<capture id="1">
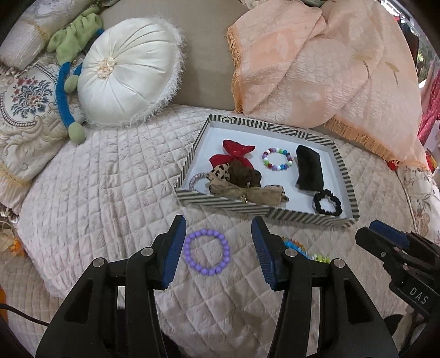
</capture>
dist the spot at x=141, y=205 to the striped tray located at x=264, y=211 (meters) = 0.201
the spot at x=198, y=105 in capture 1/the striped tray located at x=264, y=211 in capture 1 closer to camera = striped tray located at x=264, y=211 in capture 1
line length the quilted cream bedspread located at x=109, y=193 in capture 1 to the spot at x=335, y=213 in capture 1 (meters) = 0.420
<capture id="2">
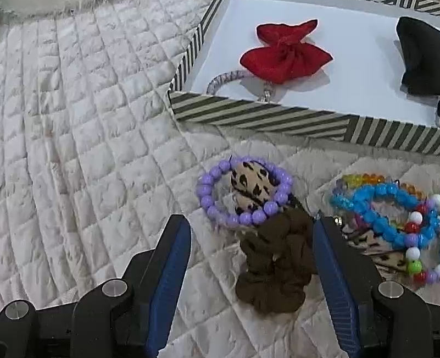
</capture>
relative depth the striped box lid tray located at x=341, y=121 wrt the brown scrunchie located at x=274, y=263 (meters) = 0.052
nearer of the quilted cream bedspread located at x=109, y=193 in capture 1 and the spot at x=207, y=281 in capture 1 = spot at x=207, y=281 in capture 1
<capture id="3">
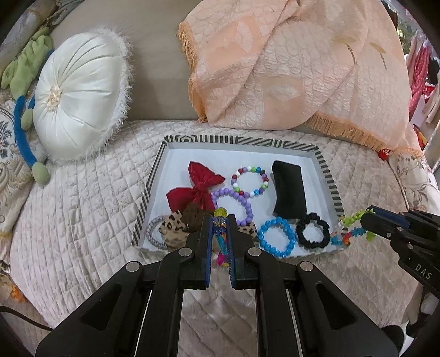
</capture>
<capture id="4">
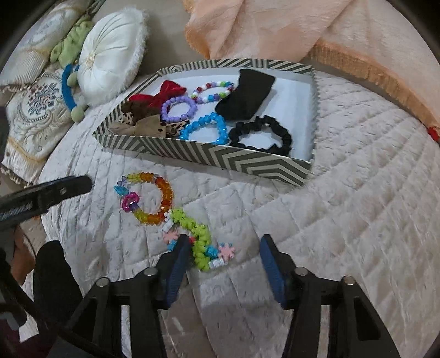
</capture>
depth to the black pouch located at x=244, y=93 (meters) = 0.175
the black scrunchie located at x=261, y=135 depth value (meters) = 0.177
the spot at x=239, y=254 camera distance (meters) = 0.125
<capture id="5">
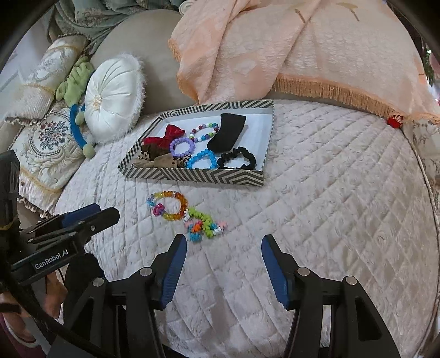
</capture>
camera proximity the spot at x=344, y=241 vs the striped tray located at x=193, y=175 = spot at x=344, y=241
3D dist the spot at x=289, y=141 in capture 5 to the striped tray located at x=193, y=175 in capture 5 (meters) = 0.192
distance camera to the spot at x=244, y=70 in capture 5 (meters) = 0.363
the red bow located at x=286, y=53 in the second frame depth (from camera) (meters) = 0.301
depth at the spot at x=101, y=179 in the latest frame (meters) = 0.413
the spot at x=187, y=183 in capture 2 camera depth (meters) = 0.257
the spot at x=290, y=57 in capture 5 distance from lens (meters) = 0.285
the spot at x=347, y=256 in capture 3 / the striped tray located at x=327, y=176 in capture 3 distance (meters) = 0.160
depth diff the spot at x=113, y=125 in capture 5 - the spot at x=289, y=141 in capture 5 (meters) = 0.198
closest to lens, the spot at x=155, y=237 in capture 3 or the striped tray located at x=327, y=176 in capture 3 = spot at x=155, y=237 in capture 3
